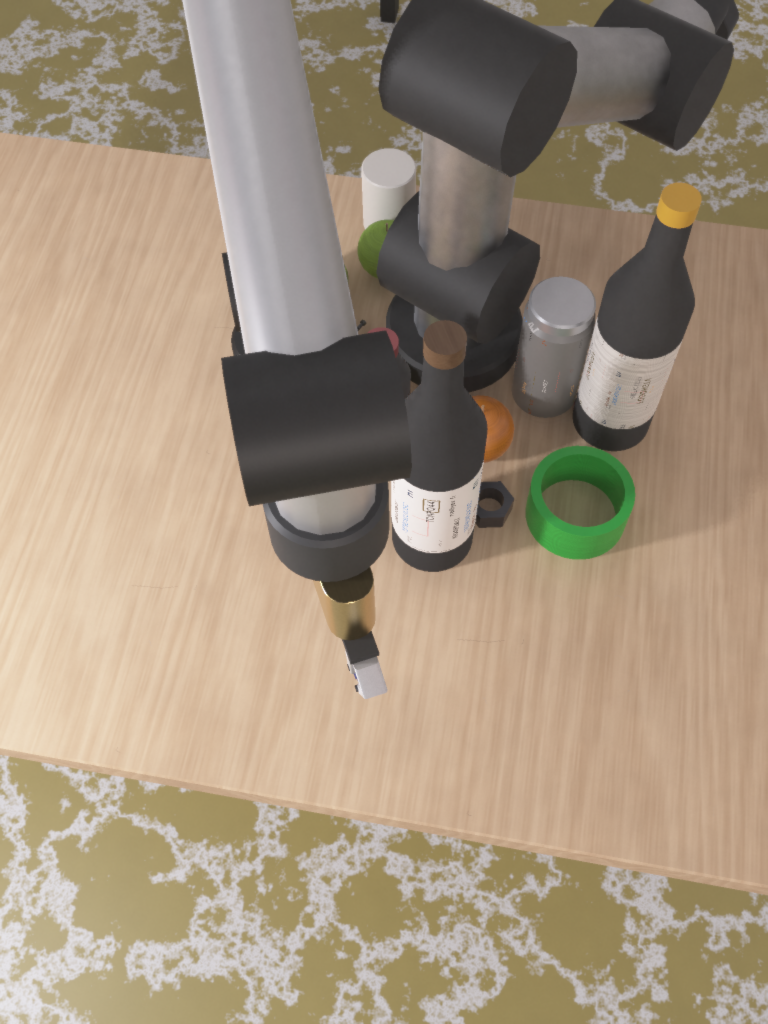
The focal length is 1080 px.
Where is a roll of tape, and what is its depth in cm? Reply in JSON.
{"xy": [589, 472], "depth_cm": 102.2}
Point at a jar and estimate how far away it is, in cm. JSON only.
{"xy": [553, 346], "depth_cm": 96.7}
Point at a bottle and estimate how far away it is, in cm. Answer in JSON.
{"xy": [440, 459], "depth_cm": 82.6}
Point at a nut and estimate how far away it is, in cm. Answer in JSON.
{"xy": [498, 495], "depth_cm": 102.0}
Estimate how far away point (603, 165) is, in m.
2.08
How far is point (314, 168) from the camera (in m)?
0.54
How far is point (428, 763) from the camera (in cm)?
91.1
